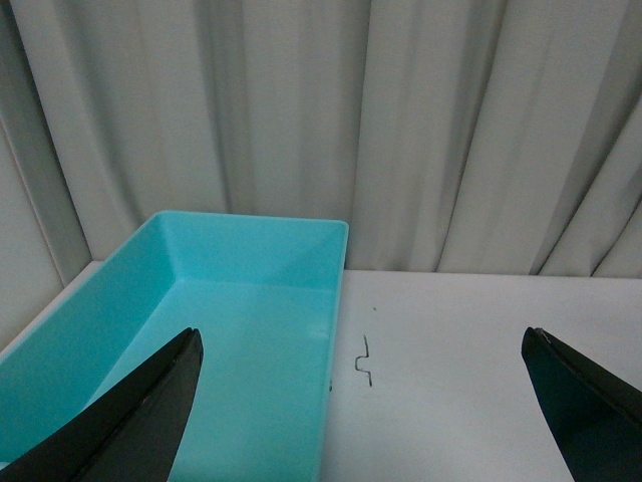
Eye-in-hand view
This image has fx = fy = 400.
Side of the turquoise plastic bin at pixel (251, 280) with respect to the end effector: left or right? left
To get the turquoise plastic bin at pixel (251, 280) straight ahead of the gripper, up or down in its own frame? down
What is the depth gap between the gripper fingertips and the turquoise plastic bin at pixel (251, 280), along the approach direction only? 364 millimeters
